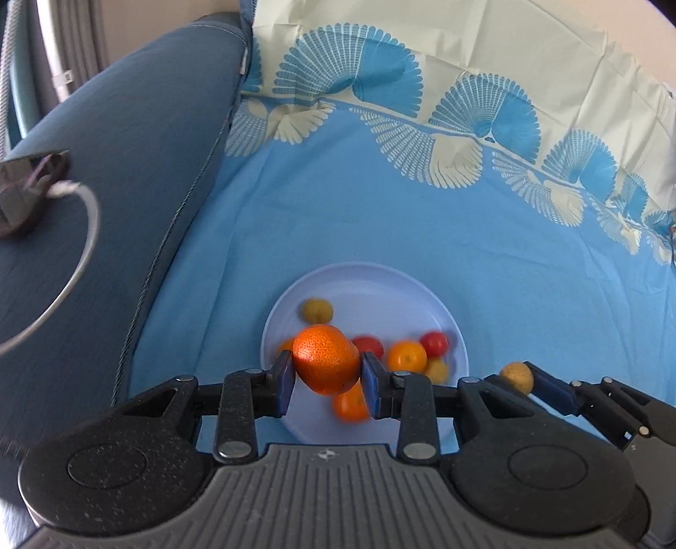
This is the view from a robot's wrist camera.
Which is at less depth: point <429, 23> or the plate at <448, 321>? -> The plate at <448, 321>
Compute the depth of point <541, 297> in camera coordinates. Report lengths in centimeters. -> 37.4 cm
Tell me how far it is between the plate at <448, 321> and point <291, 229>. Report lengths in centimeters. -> 19.9 cm
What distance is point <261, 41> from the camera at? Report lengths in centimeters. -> 39.5 cm
